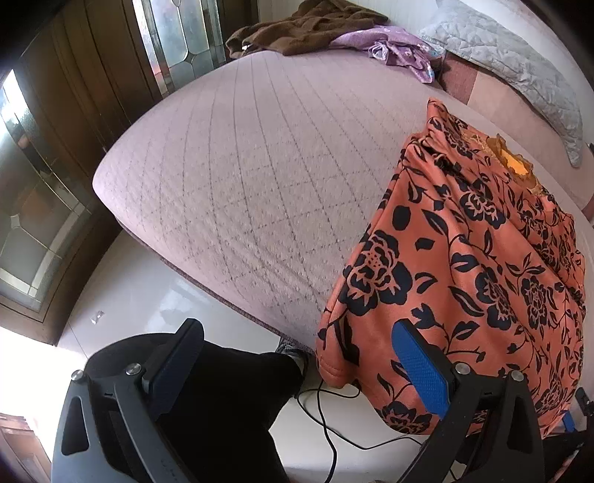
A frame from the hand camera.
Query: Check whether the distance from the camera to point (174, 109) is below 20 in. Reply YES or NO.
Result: YES
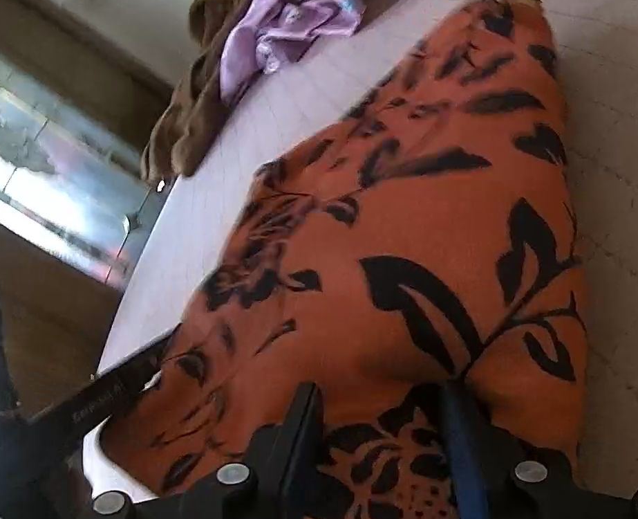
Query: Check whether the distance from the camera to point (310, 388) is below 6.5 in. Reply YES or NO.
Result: YES
